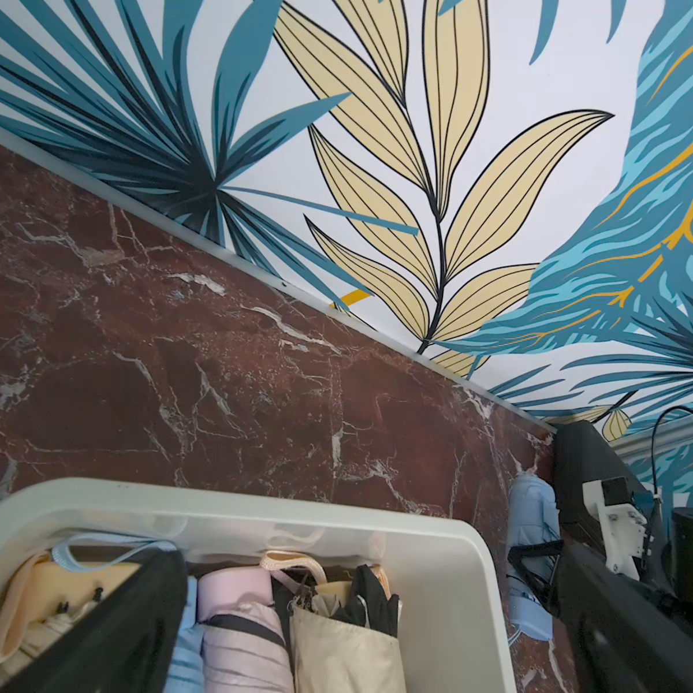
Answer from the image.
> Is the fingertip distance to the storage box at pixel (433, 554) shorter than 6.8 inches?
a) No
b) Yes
a) No
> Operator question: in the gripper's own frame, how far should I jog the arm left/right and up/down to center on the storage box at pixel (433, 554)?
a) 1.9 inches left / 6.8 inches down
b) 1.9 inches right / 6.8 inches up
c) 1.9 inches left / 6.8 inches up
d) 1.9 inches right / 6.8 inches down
d) 1.9 inches right / 6.8 inches down
